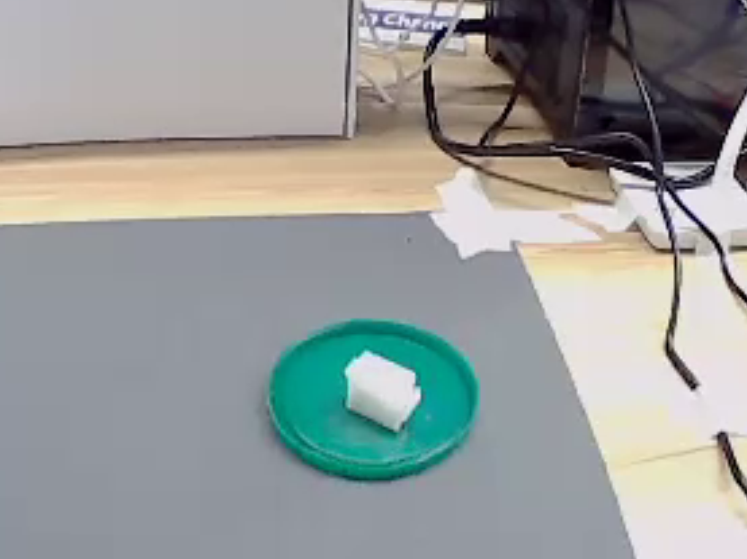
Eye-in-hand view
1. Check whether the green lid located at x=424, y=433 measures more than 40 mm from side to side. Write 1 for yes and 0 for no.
1
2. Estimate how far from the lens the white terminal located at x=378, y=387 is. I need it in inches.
About 11.9 in.
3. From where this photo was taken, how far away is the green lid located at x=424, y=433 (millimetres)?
That's 295 mm.
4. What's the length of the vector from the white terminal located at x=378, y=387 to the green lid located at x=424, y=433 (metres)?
That's roughly 0.026 m.
